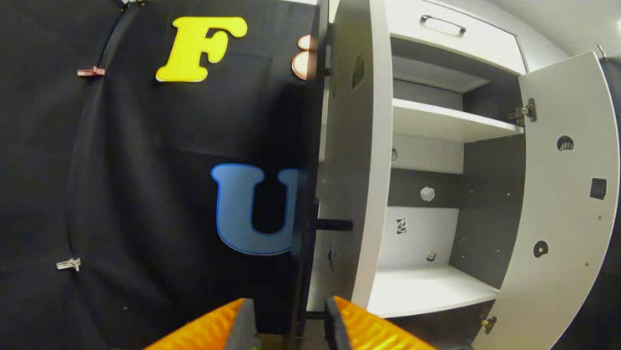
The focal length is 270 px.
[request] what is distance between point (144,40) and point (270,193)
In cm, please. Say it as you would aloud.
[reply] Forty-two centimetres
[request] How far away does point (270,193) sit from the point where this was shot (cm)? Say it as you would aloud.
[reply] Forty-five centimetres
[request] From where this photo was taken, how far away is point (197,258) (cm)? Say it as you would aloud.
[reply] Forty-three centimetres
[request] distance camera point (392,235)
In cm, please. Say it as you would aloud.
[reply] Forty-two centimetres
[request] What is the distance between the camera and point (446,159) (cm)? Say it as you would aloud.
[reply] Forty-two centimetres
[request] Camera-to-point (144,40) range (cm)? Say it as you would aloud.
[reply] Thirty-nine centimetres
